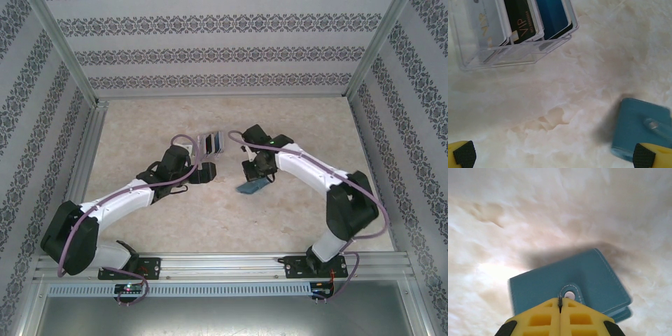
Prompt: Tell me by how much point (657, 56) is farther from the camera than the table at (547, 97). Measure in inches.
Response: 6.5 inches

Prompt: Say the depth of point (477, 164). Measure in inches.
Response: 6.5 inches

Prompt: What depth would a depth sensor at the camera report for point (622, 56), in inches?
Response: 13.0 inches

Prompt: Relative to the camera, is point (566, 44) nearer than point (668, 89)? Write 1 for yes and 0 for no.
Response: 1

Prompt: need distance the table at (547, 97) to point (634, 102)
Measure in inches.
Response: 5.7 inches

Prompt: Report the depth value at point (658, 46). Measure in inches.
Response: 16.0 inches

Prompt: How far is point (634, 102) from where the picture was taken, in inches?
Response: 10.7 inches

